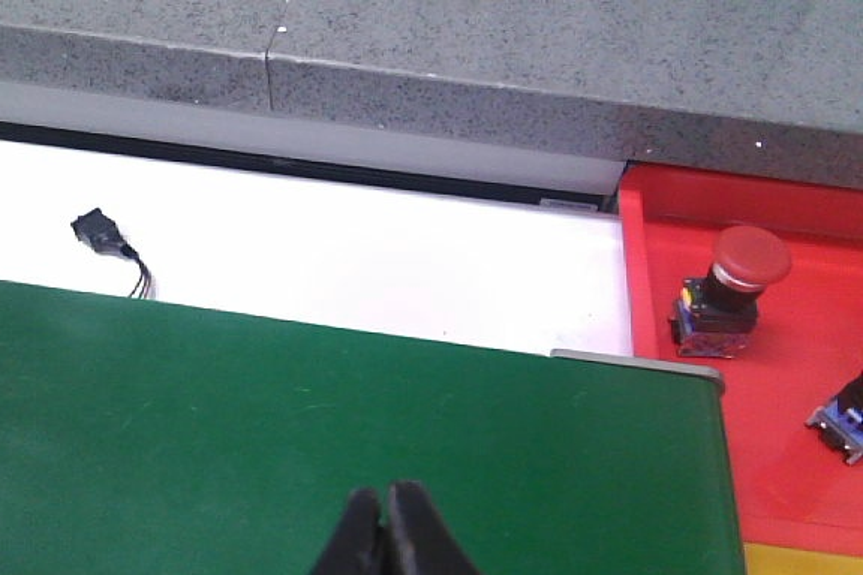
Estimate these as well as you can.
Input: Which way must you shift to be aligned with the red tray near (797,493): left or right?
1: left
2: right
Output: 2: right
Input: Is the gripper to the left of the red button in the image?
1: No
2: Yes
Output: 2: Yes
Input: Given the gripper's current pointing direction, how far ahead of the fingertips is the red tray?
1: 214 millimetres
2: 137 millimetres
3: 336 millimetres
4: 87 millimetres
Output: 1: 214 millimetres
